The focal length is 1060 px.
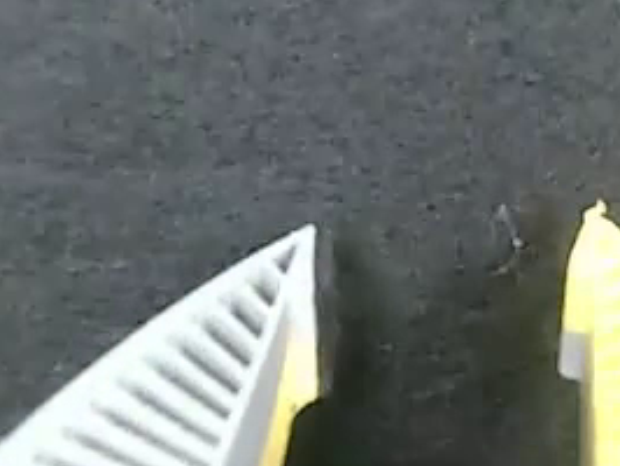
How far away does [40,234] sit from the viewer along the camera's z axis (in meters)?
0.145

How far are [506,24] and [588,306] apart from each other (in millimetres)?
44

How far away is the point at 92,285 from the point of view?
5.74 inches

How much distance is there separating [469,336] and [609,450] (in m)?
0.052

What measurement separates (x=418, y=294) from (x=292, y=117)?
29 millimetres

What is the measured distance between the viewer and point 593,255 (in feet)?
0.395

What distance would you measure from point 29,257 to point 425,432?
0.058 meters

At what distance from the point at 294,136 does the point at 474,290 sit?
0.032 m

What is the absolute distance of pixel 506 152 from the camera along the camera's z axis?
141 millimetres

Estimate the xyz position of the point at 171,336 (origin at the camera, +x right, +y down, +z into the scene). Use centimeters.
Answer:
(-1.4, 1.0, 11.0)

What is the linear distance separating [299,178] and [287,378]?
0.035m

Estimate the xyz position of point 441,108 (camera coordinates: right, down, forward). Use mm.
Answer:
(18, -17, 141)

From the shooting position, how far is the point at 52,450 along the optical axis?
95 mm

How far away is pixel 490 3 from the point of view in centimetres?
13.9

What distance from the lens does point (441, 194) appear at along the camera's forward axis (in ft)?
0.467

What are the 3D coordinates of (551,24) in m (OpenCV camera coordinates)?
(0.032, -0.028, 0.139)

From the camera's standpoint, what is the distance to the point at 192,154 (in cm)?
14.4

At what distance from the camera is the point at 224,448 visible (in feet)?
0.315
